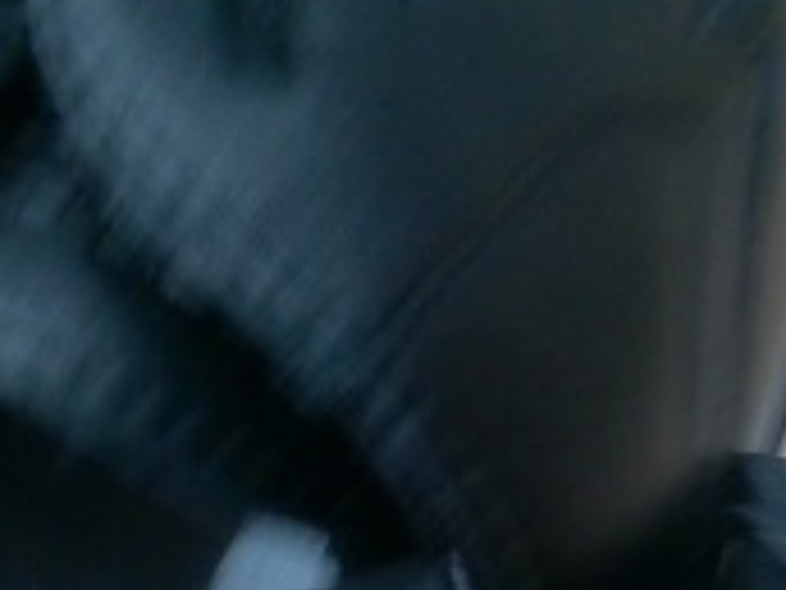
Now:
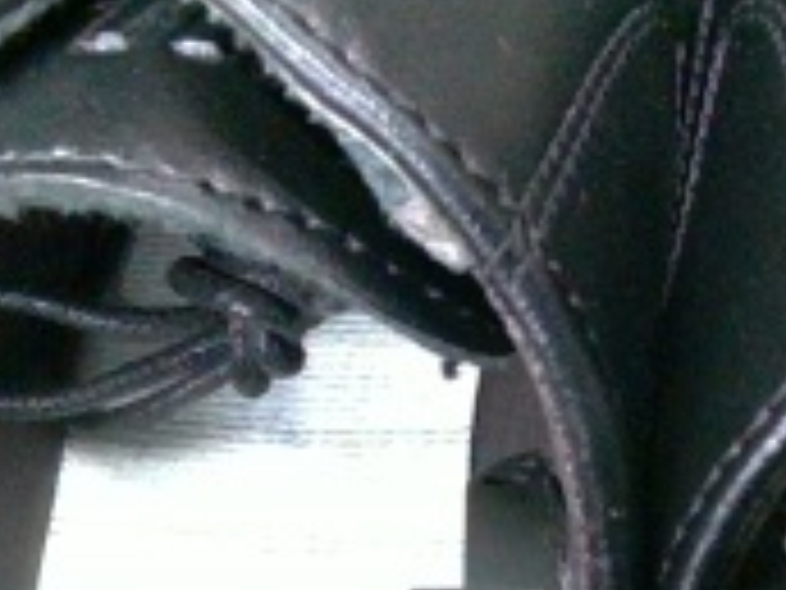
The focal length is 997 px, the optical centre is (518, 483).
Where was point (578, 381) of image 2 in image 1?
moved
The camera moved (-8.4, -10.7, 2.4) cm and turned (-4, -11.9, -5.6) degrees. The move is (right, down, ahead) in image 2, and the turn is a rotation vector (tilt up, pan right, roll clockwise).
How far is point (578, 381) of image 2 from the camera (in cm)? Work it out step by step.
In image 1: it moved, so can't triangulate
Depth ~ 7.7 cm
